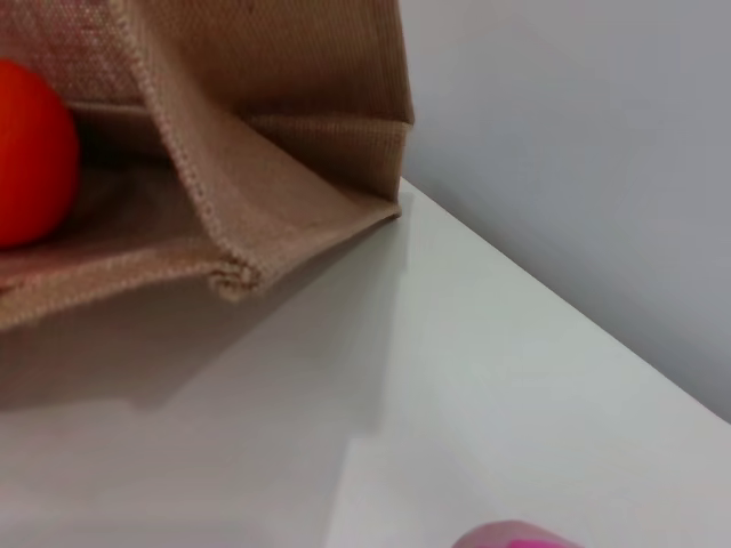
Report the point-to-point distance between the surface at (691, 516) and the surface at (363, 459). Use centimetres. Answer in JSON. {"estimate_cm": 11.7}
Where along the depth axis is the surface at (691, 516), counting from the camera? Use centimetres. Answer in JSON. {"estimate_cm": 24.6}
I need to know: is the surface at (363, 459) over 50 centimeters from the camera? Answer in JSON. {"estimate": false}
